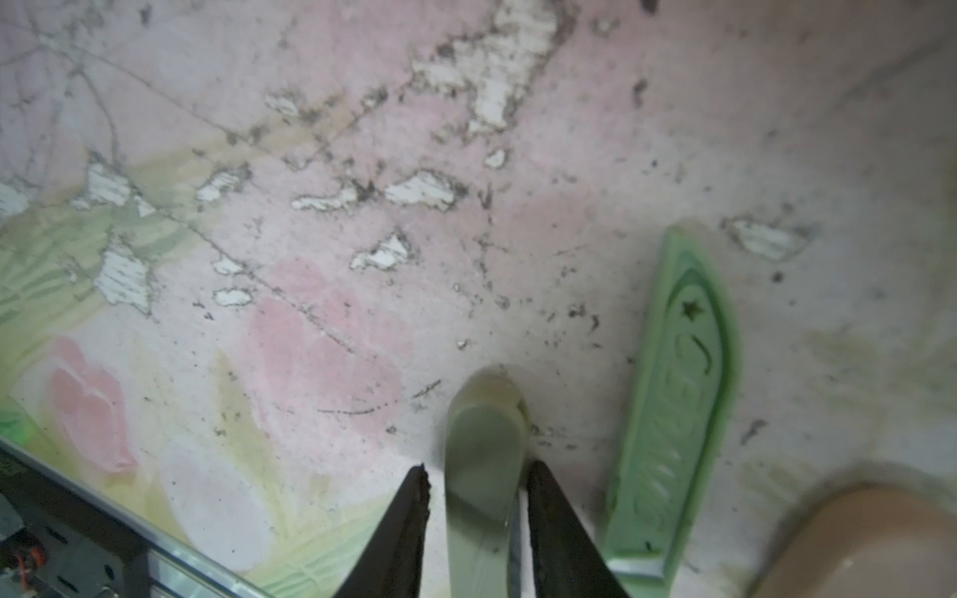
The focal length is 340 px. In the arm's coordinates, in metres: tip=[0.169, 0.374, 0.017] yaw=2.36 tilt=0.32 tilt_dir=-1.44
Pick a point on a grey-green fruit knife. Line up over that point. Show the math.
Grey-green fruit knife: at (484, 439)
Going straight down, the gripper lands at: (475, 486)
Gap right in the picture ≈ 0.004 m
Gap up in the picture ≈ 0.019 m
Picture right, in the arm's axes = (cos(yaw), sin(yaw)) = (cos(2.36), sin(2.36)) = (-0.710, 0.704)
Picture up, in the arm's axes = (-sin(yaw), cos(yaw)) = (-0.704, -0.710)
Move = gap right × picture right + gap up × picture up = 0.004 × (-0.710, 0.704) + 0.019 × (-0.704, -0.710) = (-0.016, -0.011) m
Goal = tip + move = (0.169, 0.374) + (-0.016, -0.011) = (0.153, 0.363) m
Distance to move = √((-0.016)² + (-0.011)²) = 0.019 m
Lined up already (within 0.02 m)? 0.019 < 0.02, so yes
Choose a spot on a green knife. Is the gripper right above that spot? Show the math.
Green knife: at (674, 404)
Going straight down, the gripper lands at: (475, 486)
Gap right in the picture ≈ 0.045 m
Gap up in the picture ≈ 0.034 m
Picture right, in the arm's axes = (cos(yaw), sin(yaw)) = (cos(2.36), sin(2.36)) = (-0.710, 0.704)
Picture up, in the arm's axes = (-sin(yaw), cos(yaw)) = (-0.704, -0.710)
Move = gap right × picture right + gap up × picture up = 0.045 × (-0.710, 0.704) + 0.034 × (-0.704, -0.710) = (-0.056, 0.008) m
Goal = tip + move = (0.169, 0.374) + (-0.056, 0.008) = (0.113, 0.382) m
Distance to move = √((-0.056)² + 0.008²) = 0.057 m
Lined up (within 0.02 m)? 0.057 ≥ 0.02, so no
